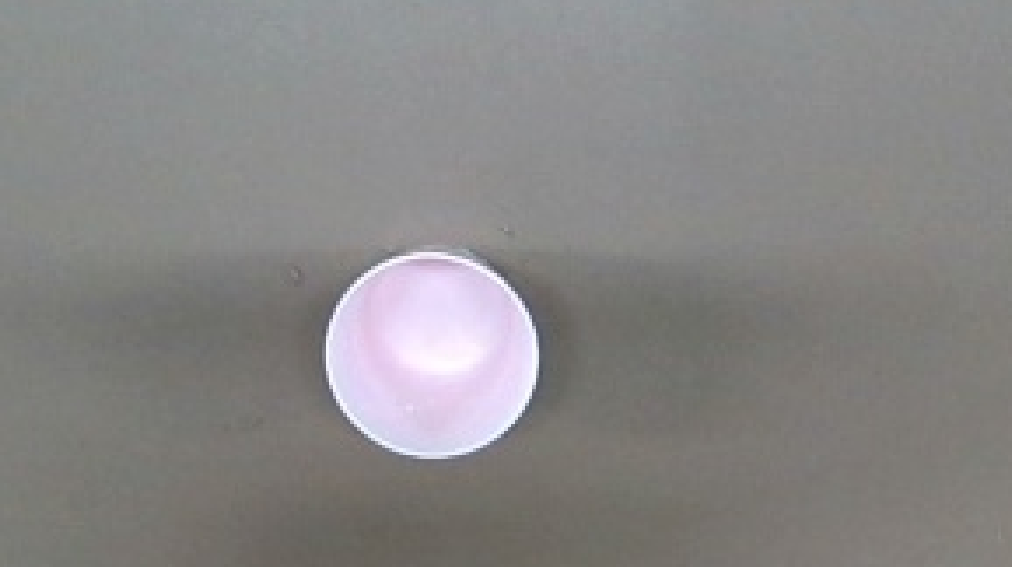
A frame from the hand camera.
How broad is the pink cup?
8.5 centimetres, roughly.
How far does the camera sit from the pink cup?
Looks like 56.6 centimetres.
